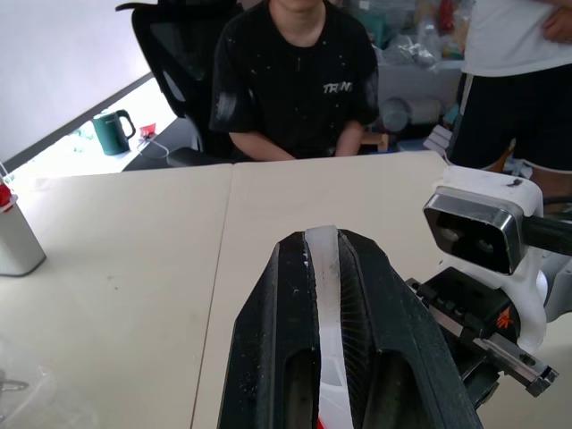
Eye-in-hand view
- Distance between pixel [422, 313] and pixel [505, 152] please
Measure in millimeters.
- 1273 mm
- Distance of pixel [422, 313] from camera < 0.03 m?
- no
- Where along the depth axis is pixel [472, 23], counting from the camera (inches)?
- 37.1 in
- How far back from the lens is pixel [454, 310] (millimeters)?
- 171 mm
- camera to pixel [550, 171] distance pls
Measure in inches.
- 41.9 in
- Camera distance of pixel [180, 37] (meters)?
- 1.025 m
